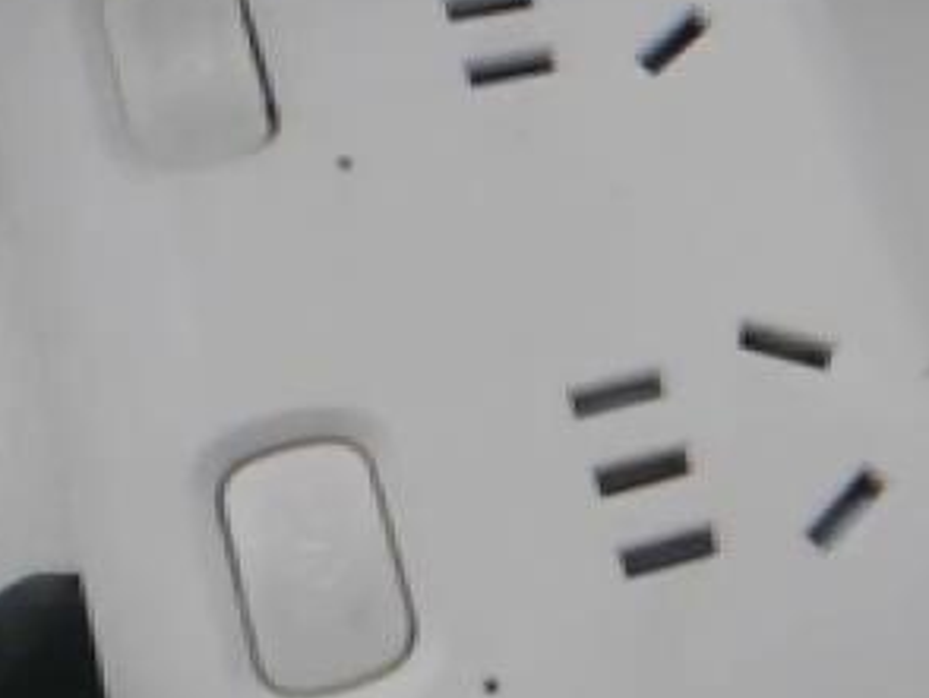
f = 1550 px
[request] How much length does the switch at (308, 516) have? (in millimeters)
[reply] 16mm
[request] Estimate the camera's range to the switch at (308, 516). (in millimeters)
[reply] 99mm
